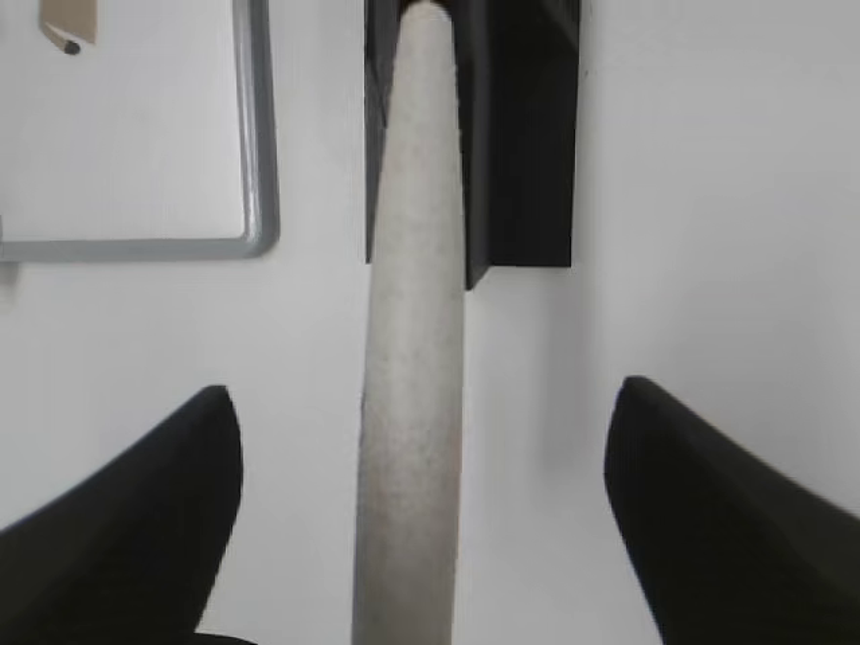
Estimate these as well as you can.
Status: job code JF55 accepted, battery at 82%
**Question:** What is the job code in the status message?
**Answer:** JF55

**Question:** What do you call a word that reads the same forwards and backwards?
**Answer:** A word that reads the same both ways is called a palindrome.

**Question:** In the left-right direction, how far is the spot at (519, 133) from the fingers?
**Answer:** 4 cm right

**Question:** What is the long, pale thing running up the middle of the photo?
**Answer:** It looks like a pale grey rod or stick with a rounded end.

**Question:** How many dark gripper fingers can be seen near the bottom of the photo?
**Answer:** Two

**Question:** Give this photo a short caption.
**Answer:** Pale rod beside a black object on white

